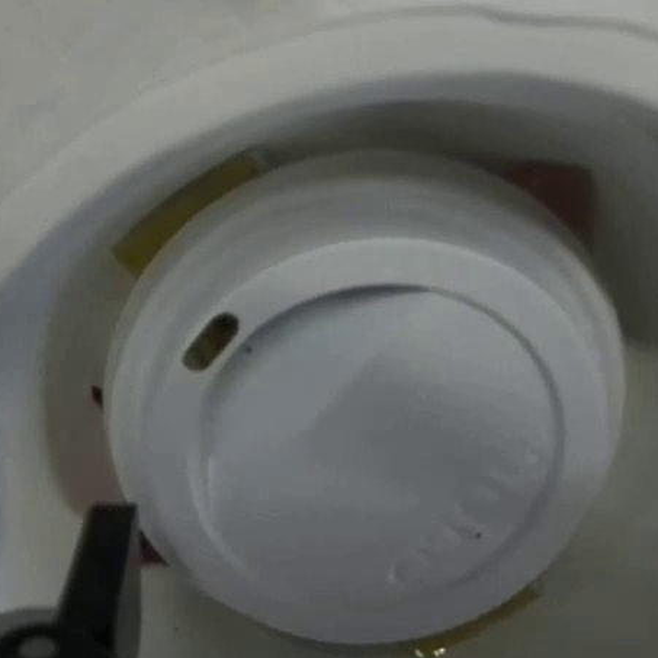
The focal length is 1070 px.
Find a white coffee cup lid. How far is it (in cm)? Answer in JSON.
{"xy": [368, 360], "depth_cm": 16.8}
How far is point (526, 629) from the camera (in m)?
0.205
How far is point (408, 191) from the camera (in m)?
0.164
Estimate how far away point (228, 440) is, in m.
0.176
